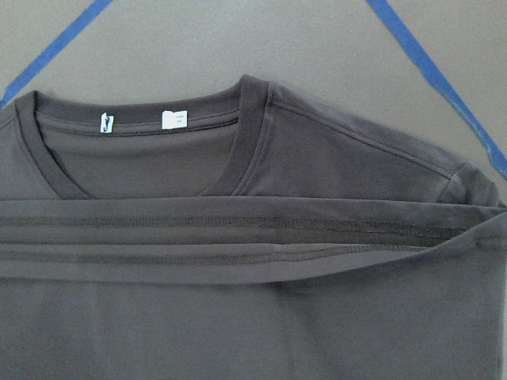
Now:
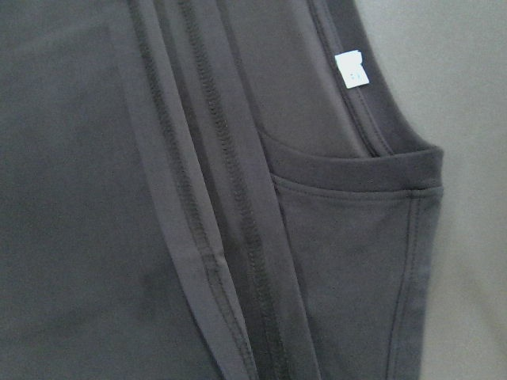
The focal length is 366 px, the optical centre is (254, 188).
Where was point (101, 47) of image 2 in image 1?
out of view
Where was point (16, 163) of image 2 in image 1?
out of view
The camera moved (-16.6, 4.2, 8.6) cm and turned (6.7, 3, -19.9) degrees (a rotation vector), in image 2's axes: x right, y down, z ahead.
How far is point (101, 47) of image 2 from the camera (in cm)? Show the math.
Same point in image 1: out of view, so can't triangulate
Depth by eye ≈ 20.7 cm
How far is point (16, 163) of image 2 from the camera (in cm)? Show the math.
Same point in image 1: out of view, so can't triangulate
Depth by eye ≈ 20.7 cm
